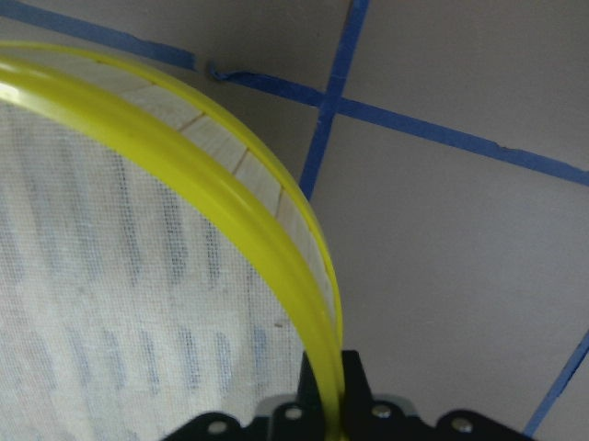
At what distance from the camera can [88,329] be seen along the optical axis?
0.185 metres

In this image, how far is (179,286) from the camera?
0.172 m

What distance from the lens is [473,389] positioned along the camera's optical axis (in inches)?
13.07

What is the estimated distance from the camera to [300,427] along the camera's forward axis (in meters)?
0.107

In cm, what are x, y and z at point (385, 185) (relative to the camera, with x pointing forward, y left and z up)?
(27.5, -5.5, 2.1)

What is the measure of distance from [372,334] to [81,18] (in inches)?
11.01

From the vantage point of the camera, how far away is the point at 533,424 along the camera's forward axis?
0.344 meters

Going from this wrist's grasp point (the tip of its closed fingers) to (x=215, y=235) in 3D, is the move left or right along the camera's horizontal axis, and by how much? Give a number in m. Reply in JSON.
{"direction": "left", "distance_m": 0.043}

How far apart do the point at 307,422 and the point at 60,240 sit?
0.121 meters

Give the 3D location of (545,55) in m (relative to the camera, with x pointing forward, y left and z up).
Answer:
(0.246, -0.143, 0.095)

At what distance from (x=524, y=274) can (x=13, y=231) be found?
0.971 feet

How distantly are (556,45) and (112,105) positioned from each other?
9.86 inches

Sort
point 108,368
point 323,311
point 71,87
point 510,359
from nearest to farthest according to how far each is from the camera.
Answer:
point 71,87 → point 323,311 → point 108,368 → point 510,359

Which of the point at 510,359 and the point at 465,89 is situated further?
the point at 510,359

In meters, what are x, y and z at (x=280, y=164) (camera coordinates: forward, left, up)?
(0.165, 0.008, 0.021)

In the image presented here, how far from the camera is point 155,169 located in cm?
10.6

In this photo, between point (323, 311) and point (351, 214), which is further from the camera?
point (351, 214)

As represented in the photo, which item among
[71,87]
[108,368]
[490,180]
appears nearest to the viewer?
[71,87]

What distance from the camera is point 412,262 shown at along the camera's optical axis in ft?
0.963

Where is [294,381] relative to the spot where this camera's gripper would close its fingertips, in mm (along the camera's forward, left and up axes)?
(14, 13, -7)

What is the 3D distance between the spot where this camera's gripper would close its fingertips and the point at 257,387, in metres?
0.038

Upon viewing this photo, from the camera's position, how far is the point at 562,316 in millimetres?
304

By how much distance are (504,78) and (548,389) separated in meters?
0.241

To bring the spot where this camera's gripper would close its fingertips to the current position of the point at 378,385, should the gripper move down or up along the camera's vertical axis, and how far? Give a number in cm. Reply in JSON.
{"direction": "down", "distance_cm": 7.2}

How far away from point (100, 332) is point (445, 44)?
23.5 cm

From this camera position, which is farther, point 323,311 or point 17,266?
point 17,266

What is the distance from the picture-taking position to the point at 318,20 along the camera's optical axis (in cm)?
24.2
